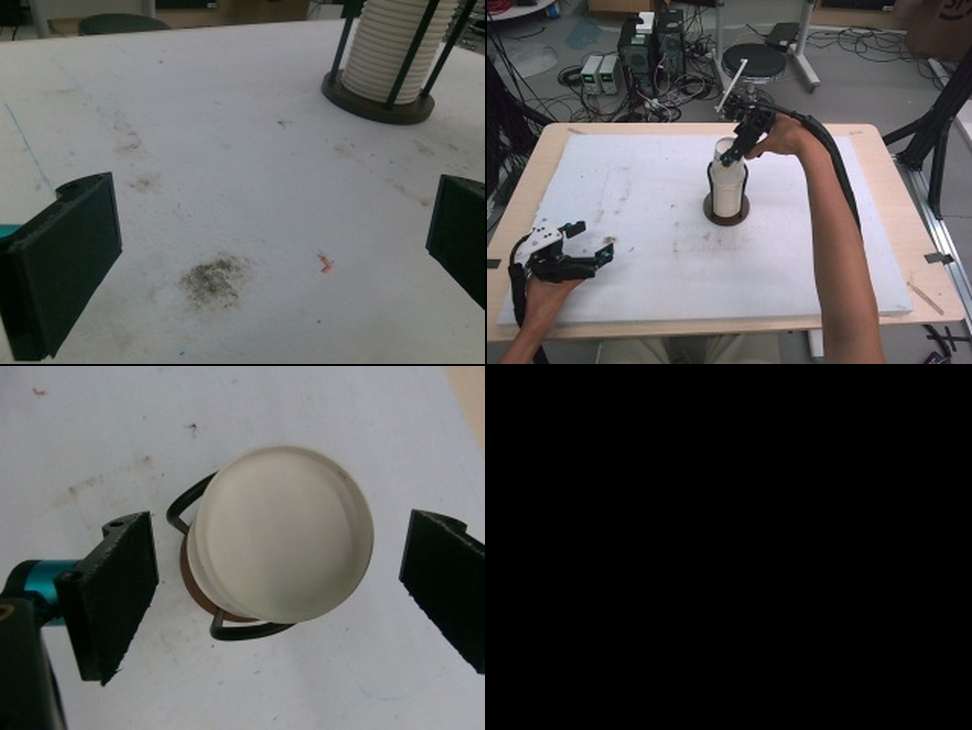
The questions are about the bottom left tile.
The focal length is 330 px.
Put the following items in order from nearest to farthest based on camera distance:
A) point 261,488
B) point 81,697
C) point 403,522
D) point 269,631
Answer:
1. point 261,488
2. point 269,631
3. point 81,697
4. point 403,522

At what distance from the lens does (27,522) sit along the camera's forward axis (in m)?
0.285

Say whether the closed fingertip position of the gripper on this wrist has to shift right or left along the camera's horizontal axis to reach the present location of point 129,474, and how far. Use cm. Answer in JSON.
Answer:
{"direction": "left", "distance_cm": 11.1}

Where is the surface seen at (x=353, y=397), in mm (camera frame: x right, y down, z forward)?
(105, -142, 305)

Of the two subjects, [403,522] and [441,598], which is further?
[403,522]

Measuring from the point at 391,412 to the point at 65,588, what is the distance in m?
0.327

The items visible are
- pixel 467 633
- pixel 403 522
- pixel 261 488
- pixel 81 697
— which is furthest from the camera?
pixel 403 522

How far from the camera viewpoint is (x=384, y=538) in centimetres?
29.8

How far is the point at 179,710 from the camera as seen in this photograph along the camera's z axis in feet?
0.918

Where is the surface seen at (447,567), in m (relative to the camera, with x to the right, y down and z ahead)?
(0.056, 0.005, 0.088)

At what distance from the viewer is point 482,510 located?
0.995 ft

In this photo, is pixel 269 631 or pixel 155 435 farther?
pixel 155 435

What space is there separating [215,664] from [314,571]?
199 mm

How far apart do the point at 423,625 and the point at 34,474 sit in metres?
0.370

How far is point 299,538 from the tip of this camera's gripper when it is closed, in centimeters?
1.2

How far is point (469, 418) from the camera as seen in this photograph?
311 millimetres

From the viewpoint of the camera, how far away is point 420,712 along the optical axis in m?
0.288

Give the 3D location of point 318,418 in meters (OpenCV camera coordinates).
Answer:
(0.071, -0.120, 0.303)

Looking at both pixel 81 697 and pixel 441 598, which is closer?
pixel 441 598

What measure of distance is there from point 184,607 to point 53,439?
0.185 meters

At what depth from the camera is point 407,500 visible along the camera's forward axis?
0.987ft

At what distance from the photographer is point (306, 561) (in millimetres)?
113

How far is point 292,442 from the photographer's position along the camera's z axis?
11.80 inches

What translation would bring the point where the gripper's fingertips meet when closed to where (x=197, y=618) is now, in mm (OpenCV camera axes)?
(-51, 54, 173)

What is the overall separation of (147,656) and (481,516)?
0.330 metres

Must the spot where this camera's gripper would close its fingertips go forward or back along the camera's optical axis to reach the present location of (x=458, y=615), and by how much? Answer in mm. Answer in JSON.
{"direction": "back", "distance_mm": 27}
